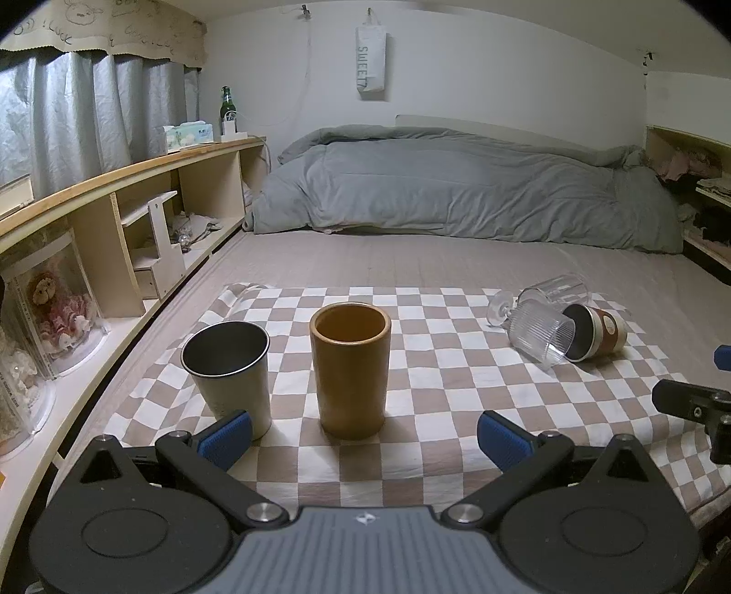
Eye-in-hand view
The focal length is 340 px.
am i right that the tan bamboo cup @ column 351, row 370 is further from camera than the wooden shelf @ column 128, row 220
no

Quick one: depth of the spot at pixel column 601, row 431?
323 mm

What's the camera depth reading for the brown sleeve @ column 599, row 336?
388 mm

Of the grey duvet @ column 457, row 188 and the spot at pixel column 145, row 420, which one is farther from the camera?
the grey duvet @ column 457, row 188

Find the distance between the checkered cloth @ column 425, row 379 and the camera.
409 mm

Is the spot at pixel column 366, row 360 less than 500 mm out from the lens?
yes

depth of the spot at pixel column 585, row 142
1238 mm

